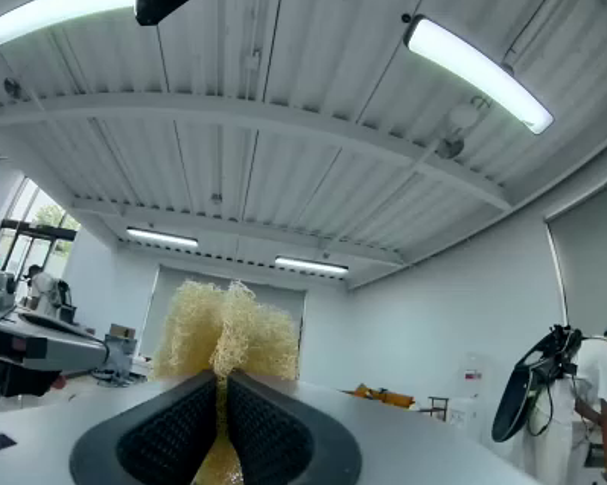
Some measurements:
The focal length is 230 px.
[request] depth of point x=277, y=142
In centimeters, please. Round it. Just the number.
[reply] 197
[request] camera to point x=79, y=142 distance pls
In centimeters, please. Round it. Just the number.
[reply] 157
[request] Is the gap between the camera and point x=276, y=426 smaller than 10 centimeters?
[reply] yes
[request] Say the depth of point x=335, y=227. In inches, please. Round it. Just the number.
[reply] 130
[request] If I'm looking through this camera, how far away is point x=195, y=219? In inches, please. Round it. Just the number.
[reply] 118
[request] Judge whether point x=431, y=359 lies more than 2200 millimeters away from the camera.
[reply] yes
